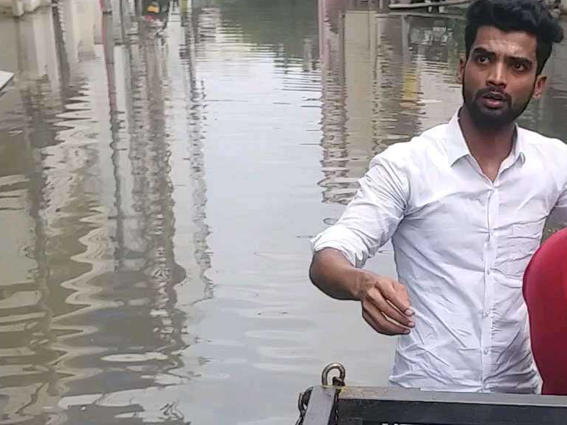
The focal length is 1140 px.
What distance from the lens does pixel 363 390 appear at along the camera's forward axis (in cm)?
218

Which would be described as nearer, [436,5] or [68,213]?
[68,213]

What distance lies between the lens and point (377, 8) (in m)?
20.9

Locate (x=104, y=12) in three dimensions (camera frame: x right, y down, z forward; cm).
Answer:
(-284, -322, 1906)

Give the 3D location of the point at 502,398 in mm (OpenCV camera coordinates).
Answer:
(407, 347, 2079)

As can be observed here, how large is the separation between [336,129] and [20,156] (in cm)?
271

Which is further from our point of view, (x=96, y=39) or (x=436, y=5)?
(x=436, y=5)

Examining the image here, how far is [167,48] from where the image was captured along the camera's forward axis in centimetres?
1522

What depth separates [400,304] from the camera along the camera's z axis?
2195 millimetres

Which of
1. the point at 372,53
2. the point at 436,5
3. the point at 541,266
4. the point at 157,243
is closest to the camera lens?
the point at 541,266

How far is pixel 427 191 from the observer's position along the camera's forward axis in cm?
251

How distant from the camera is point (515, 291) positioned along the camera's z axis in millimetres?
2529

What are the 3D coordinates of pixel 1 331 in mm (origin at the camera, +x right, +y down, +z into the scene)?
(-1341, 577, 5637)

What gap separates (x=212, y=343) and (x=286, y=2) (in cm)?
1659

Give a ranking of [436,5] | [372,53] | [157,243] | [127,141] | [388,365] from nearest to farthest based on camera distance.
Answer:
[388,365] < [157,243] < [127,141] < [372,53] < [436,5]

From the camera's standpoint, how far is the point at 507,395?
2.10 meters

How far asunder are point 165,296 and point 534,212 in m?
3.73

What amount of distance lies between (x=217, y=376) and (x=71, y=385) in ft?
2.03

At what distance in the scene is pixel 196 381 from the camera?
5.04 meters

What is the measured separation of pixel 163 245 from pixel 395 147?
14.4 ft

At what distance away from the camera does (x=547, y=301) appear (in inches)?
89.6

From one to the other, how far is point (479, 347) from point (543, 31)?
72 cm

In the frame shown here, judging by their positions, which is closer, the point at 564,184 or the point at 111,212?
the point at 564,184
